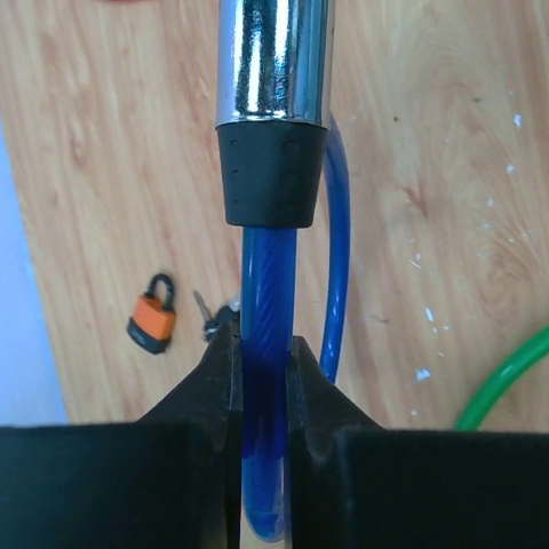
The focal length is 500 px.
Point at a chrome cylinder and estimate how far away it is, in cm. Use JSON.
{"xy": [273, 31], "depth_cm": 9.3}
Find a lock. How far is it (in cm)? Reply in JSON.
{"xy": [152, 320], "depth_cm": 46.1}
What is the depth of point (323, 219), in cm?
35.9
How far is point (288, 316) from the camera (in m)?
0.112
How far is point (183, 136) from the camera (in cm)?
42.8
